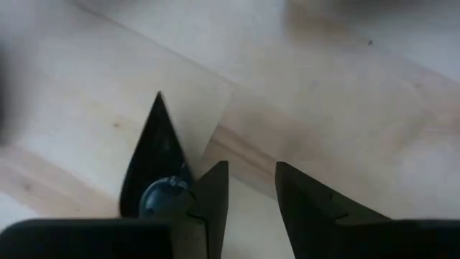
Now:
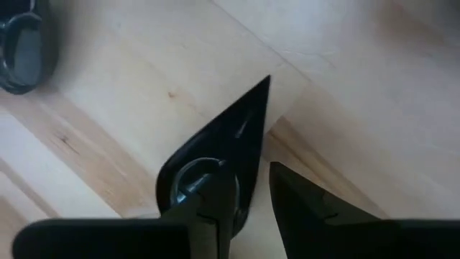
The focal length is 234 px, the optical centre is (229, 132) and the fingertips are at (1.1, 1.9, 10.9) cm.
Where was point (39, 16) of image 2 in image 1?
out of view
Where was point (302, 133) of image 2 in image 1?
[240, 135]
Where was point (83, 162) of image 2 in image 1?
[49, 204]
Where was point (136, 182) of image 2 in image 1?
[101, 211]
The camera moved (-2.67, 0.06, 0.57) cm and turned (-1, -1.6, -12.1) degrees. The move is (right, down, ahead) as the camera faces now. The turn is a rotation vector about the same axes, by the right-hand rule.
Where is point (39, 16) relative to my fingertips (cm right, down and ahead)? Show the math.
In image 1: out of view, so can't triangulate
Depth ≈ 12.3 cm
Right of the camera ≈ -10.2 cm
Down from the camera ≈ -6.1 cm
From the fingertips = (right, down, depth) - fingertips = (-10.2, -6.1, 12.3) - (1.1, 1.9, 10.9) = (-11.3, -8.0, 1.4) cm
Between the fingers? no
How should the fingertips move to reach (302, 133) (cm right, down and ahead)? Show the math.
In image 1: (240, 135)
Lens distortion: small
Without the rotation = (240, 135) rotated by (1, 1.6, 12.1) degrees = (246, 134)
Parallax in x = 246 - 302 = -56 px
Pixels from centre = 246 - 229 = 17 px
Depth = (focal length × move right - pixels from centre × move ahead) / parallax = (234 × (-2.67) - 17 × 0.57) / (-56) = (-624.78 - 9.69) / (-56) = -634.47 / (-56) = 11.3 cm
Right of the camera = (x - centre x) × depth / focal length = (302 - 229) × 11.3 / 234 = 3.5 cm
Down from the camera = (y - centre y) × depth / focal length = (133 - 132) × 11.3 / 234 = 0.0 cm
From the fingertips = (right, down, depth) - fingertips = (3.5, 0.0, 11.3) - (1.1, 1.9, 10.9) = (2.4, -1.9, 0.4) cm
Between the fingers? maybe
